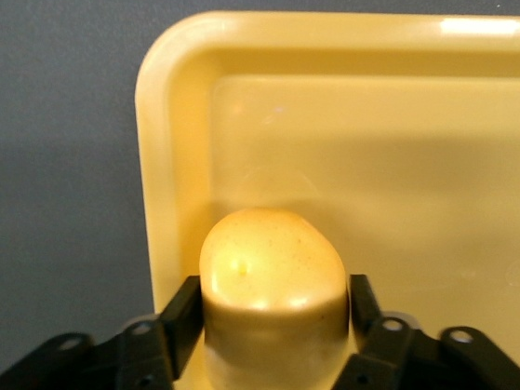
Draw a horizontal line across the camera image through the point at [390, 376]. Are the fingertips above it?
yes
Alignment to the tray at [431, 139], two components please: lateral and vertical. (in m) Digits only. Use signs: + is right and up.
+0.078, +0.076
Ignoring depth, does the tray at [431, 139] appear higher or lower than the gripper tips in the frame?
higher
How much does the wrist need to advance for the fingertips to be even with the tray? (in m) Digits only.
0.030
